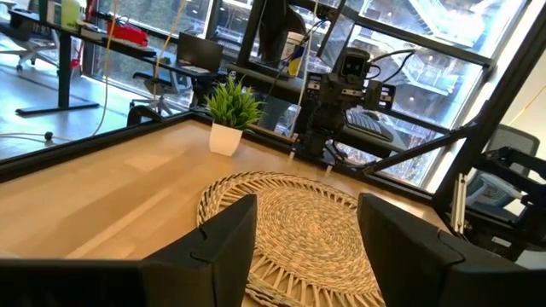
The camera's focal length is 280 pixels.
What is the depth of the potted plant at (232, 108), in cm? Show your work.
Actual span: about 13.6 cm
Endpoints: (209, 139), (246, 90)
Span in the image = sqrt((246 - 209)^2 + (139 - 90)^2) = 61 px
Distance from the camera = focal length * actual span / span in the image = 280 * 13.6 / 61 = 62.4 cm
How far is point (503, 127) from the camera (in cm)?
210.3
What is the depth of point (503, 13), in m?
3.06
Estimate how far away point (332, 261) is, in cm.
40.1
